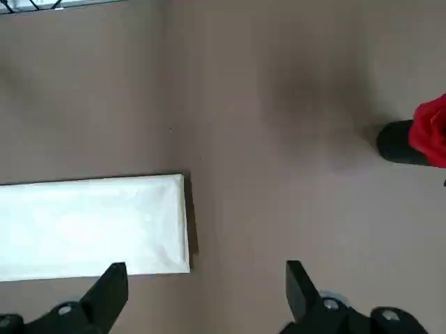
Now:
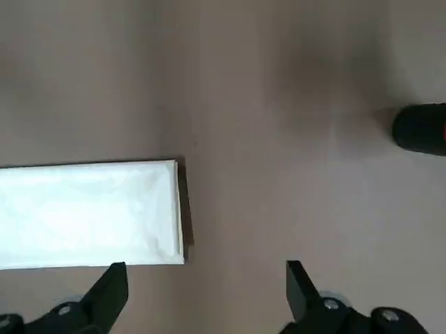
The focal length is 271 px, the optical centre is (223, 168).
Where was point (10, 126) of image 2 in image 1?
[34, 146]
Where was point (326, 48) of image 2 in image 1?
[314, 74]
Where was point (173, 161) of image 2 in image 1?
[180, 175]
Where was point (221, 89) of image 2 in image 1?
[223, 111]
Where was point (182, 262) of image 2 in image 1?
[187, 271]
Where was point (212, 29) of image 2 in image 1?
[214, 60]
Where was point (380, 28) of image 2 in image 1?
[359, 57]
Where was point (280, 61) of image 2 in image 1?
[274, 86]
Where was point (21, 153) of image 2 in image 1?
[42, 170]
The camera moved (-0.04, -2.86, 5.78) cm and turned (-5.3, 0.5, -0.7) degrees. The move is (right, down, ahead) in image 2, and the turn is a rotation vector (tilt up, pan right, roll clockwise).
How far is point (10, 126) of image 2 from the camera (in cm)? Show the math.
Same point in image 1: (34, 146)
Lens distortion: small
Without the rotation = (34, 146) rotated by (5.3, -0.5, 0.7) degrees = (29, 118)
Disparity in x = 29 − 10 = 19 px
Pixels from centre = 29 − 223 = -194 px
Depth = (focal length × move right − pixels from centre × move ahead) / disparity = (271 × (-0.04) − (-194) × 5.78) / 19 = (-10.84 − (-1121.32)) / 19 = 1110.48 / 19 = 58.4 cm
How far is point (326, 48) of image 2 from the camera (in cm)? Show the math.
Same point in image 1: (314, 74)
Lens distortion: small
Without the rotation = (314, 74) rotated by (5.3, -0.5, 0.7) degrees = (316, 46)
Disparity in x = 316 − 326 = -10 px
Pixels from centre = 316 − 223 = 93 px
Depth = (focal length × move right − pixels from centre × move ahead) / disparity = (271 × (-0.04) − 93 × 5.78) / (-10) = (-10.84 − 537.54) / (-10) = -548.38 / (-10) = 54.8 cm
